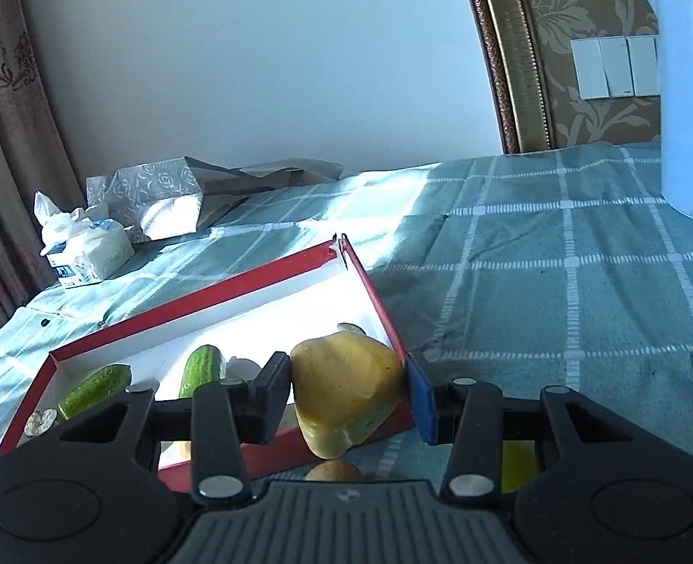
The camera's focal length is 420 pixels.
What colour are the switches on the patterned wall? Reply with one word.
White
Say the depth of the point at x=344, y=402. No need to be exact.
The point at x=344, y=402 is at a depth of 12 centimetres.
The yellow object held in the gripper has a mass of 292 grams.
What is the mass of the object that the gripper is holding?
Its mass is 292 grams.
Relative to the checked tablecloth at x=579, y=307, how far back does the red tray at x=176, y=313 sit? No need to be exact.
The red tray at x=176, y=313 sits deeper in the scene than the checked tablecloth at x=579, y=307, by 11 centimetres.
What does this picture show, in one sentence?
A black gripper holds a lumpy yellow object in front of a shallow red-edged box with green items in it, on a bed or table covered in checked cloth.
